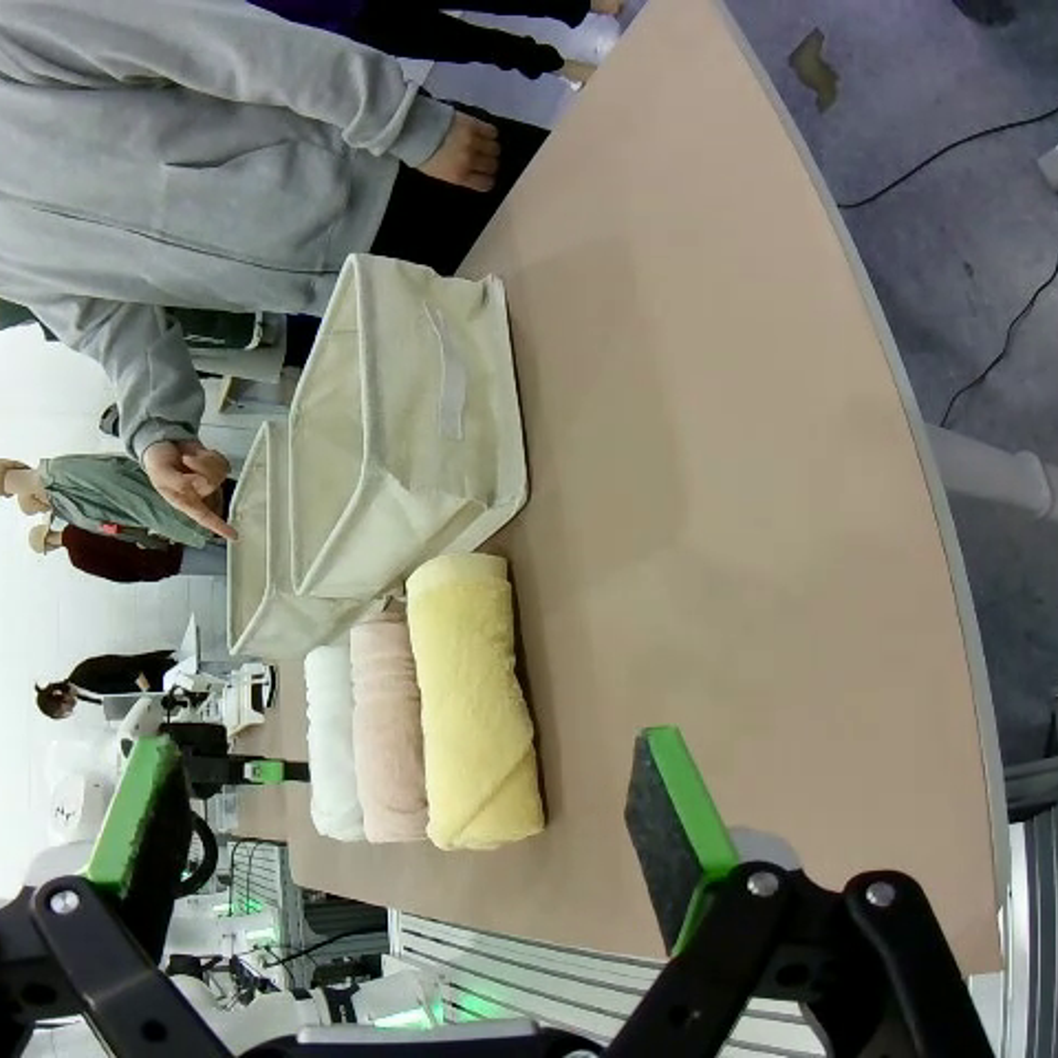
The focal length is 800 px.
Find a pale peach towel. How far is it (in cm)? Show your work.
Pixel: (384, 666)
Endpoints: (380, 616), (394, 840)
Size in pixels = sqrt((394 - 380)**2 + (840 - 616)**2) = 224 px
Actual size ~ 20.6 cm
Depth = focal length * actual size / size in pixels = 800 * 20.6 / 224 = 73.6 cm
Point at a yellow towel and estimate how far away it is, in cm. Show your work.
Pixel: (481, 765)
Endpoints: (461, 557), (488, 846)
Size in pixels = sqrt((488 - 461)**2 + (846 - 557)**2) = 290 px
Actual size ~ 20.9 cm
Depth = focal length * actual size / size in pixels = 800 * 20.9 / 290 = 57.7 cm
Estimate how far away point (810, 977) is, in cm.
8.3
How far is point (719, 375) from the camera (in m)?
0.41
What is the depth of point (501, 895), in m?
0.59
